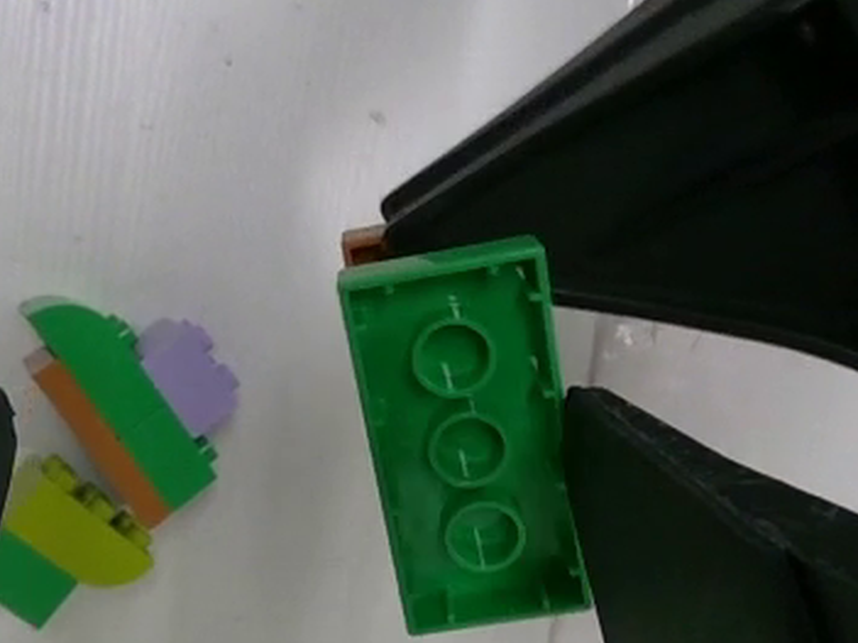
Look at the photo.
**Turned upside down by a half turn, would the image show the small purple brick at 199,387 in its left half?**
no

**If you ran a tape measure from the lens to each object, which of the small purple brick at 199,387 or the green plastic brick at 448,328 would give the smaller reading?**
the green plastic brick

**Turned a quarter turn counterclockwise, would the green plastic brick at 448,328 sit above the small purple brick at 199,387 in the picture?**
yes

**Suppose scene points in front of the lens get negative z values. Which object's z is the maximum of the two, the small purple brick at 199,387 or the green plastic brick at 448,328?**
the green plastic brick

